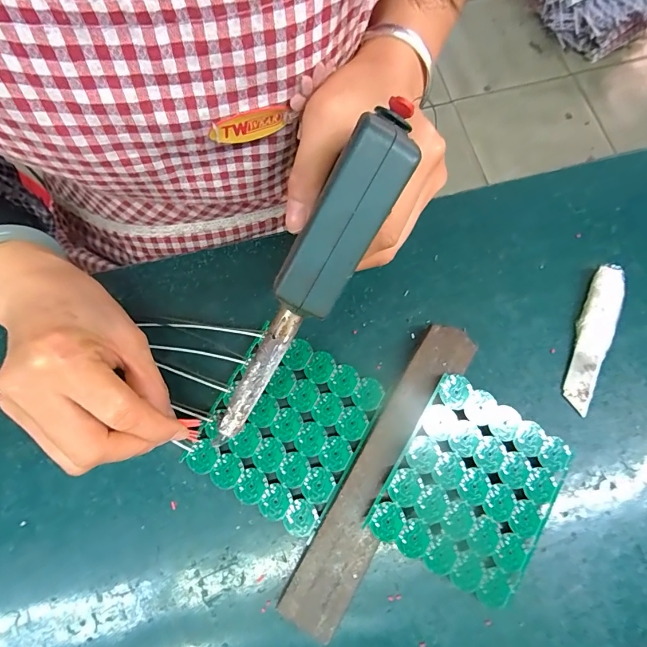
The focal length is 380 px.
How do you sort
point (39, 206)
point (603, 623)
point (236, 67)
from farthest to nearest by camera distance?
1. point (39, 206)
2. point (603, 623)
3. point (236, 67)

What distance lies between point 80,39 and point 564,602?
0.371m

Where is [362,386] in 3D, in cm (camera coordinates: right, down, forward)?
(2.6, 4.2, 25.3)

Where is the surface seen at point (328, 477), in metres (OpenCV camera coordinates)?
(0.003, 0.098, 0.236)

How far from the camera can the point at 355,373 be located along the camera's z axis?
255 mm

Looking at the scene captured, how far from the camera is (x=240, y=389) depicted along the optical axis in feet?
0.633

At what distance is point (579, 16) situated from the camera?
4.188 ft

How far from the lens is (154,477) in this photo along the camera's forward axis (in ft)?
0.805

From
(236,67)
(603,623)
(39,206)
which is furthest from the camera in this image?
(39,206)

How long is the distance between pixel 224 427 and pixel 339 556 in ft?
0.339

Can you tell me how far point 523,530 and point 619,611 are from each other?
7.0 cm

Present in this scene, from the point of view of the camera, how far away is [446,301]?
0.909ft

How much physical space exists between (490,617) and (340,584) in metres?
0.092

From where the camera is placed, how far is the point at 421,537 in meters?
0.216

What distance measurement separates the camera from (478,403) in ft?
0.778

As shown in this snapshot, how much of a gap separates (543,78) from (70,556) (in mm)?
1805

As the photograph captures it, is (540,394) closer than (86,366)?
No

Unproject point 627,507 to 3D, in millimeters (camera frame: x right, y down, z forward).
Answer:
(190, 115, 234)

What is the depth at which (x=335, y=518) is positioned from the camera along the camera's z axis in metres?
0.223

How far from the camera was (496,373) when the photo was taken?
0.858 feet

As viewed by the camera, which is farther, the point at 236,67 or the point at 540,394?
the point at 540,394

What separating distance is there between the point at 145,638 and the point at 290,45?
1.087 ft

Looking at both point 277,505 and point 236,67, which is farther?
point 277,505
